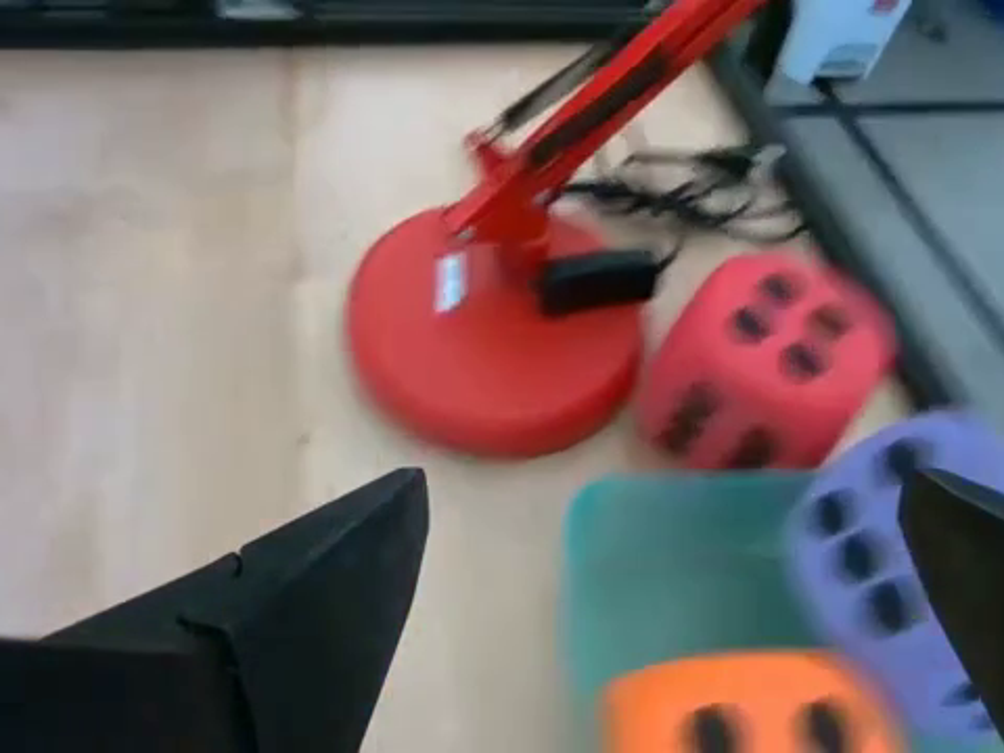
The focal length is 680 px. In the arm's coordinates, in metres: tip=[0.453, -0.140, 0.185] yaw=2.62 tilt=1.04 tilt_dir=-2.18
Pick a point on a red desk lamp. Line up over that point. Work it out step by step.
Red desk lamp: at (484, 344)
Where the gripper would land: (560, 733)
Offset right in the picture ≈ -0.044 m
Offset up in the picture ≈ 0.150 m
Picture right, in the arm's axes = (cos(yaw), sin(yaw)) = (cos(2.62), sin(2.62)) = (-0.867, 0.498)
Picture up, in the arm's axes = (-sin(yaw), cos(yaw)) = (-0.498, -0.867)
Move = offset right * picture right + offset up * picture up = -0.044 * (-0.867, 0.498) + 0.150 * (-0.498, -0.867) = (-0.037, -0.152) m
Goal = tip + move = (0.453, -0.140) + (-0.037, -0.152) = (0.416, -0.292) m
Length of the move = sqrt((-0.037)^2 + (-0.152)^2) = 0.156 m
Lined up before the move (within 0.02 m)? 0.156 >= 0.02, so no
